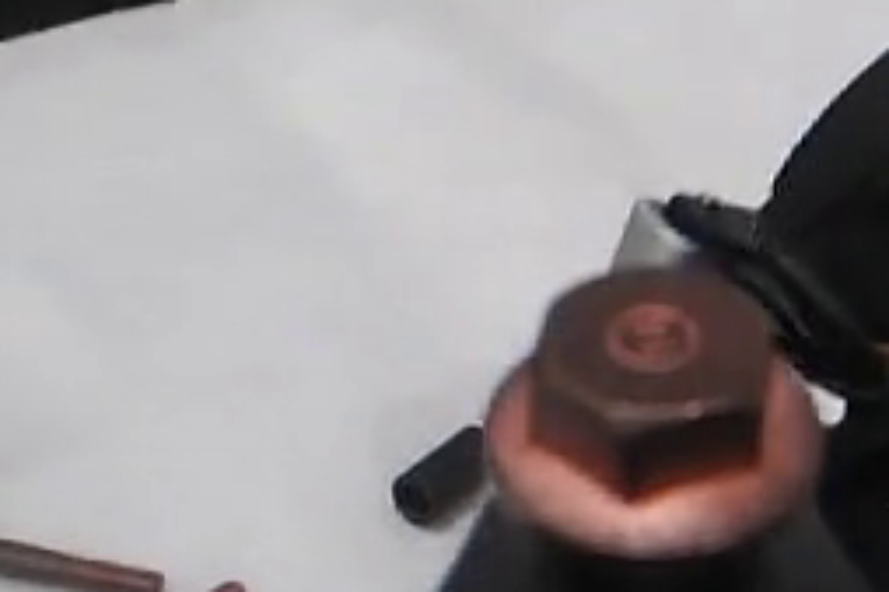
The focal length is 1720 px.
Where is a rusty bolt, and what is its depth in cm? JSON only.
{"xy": [649, 366], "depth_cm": 9.5}
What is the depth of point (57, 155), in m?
0.611
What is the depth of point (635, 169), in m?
0.719
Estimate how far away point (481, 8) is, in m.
0.778
